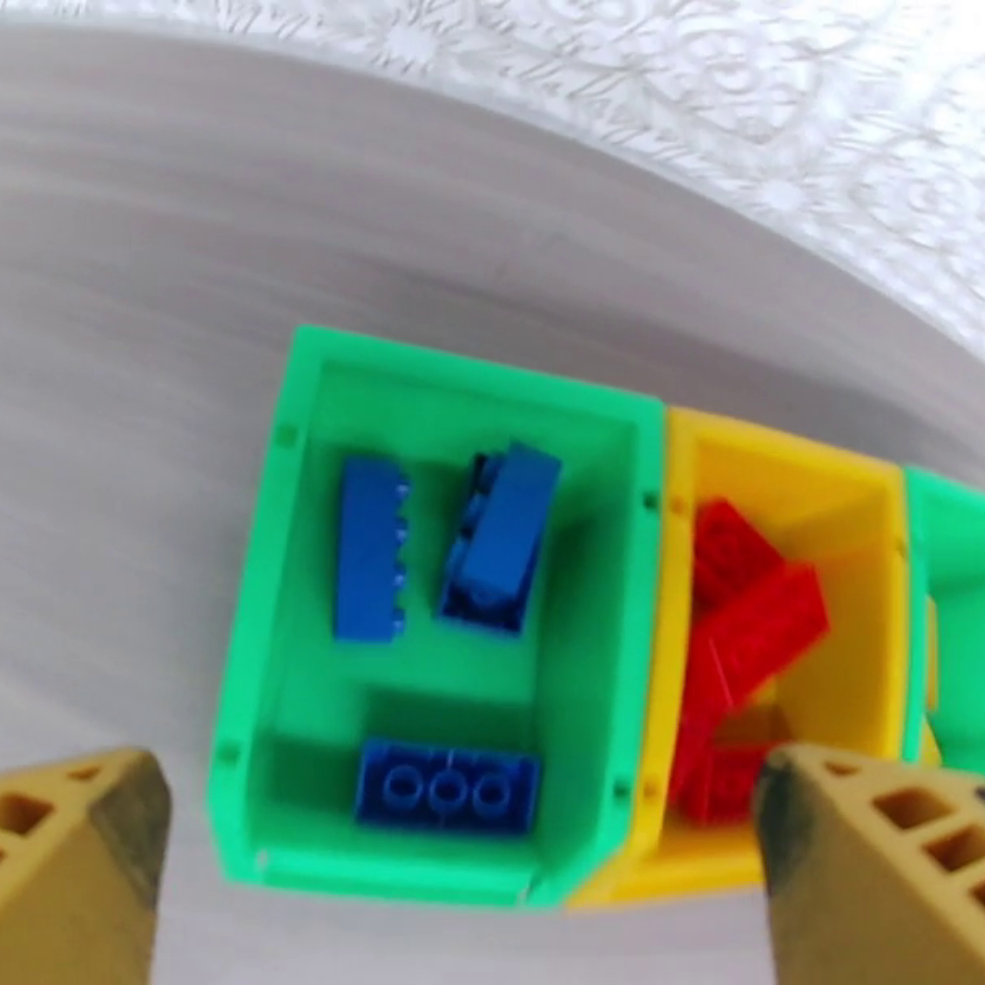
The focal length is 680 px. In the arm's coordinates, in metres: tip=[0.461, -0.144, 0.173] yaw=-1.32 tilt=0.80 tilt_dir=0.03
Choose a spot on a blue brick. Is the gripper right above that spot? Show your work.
Blue brick: at (431, 788)
Spot straight below the gripper: (352, 722)
Offset right in the picture ≈ 0.026 m
Offset up in the picture ≈ -0.023 m
Picture right, in the arm's axes = (cos(yaw), sin(yaw)) = (cos(-1.32), sin(-1.32)) = (0.248, -0.969)
Picture up, in the arm's axes = (-sin(yaw), cos(yaw)) = (0.969, 0.248)
Move = offset right × picture right + offset up × picture up = 0.026 × (0.248, -0.969) + (-0.023) × (0.969, 0.248) = (-0.016, -0.031) m
New position = tip + move = (0.461, -0.144) + (-0.016, -0.031) = (0.445, -0.175) m
Distance to move = √((-0.016)² + (-0.031)²) = 0.035 m
Lined up (within 0.02 m)? 0.035 ≥ 0.02, so no
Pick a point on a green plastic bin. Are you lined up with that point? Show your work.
Green plastic bin: at (558, 692)
Spot straight below the gripper: (352, 722)
Offset right in the picture ≈ 0.070 m
Offset up in the picture ≈ 0.011 m
Picture right, in the arm's axes = (cos(yaw), sin(yaw)) = (cos(-1.32), sin(-1.32)) = (0.248, -0.969)
Picture up, in the arm's axes = (-sin(yaw), cos(yaw)) = (0.969, 0.248)
Move = offset right × picture right + offset up × picture up = 0.070 × (0.248, -0.969) + 0.011 × (0.969, 0.248) = (0.028, -0.065) m
New position = tip + move = (0.461, -0.144) + (0.028, -0.065) = (0.489, -0.209) m
Distance to move = √(0.028² + (-0.065)²) = 0.071 m
Lined up (within 0.02 m)? 0.071 ≥ 0.02, so no
